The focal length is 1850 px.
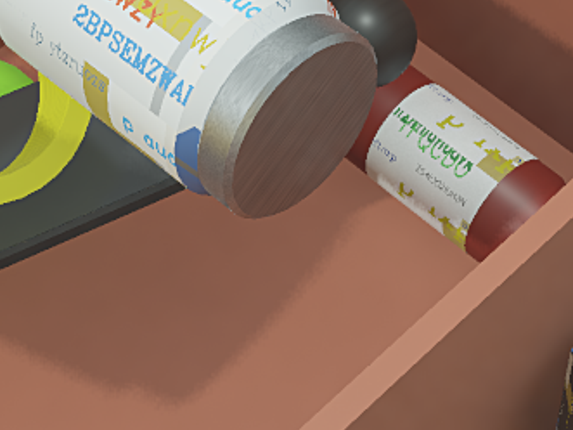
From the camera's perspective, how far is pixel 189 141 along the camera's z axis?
1.823 feet

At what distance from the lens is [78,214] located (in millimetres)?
638

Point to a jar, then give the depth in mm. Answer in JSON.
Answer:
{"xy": [184, 39], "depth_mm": 550}

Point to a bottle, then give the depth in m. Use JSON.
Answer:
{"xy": [450, 165], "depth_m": 0.696}

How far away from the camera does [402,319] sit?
0.709 meters

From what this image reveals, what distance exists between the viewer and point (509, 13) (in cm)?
72.0
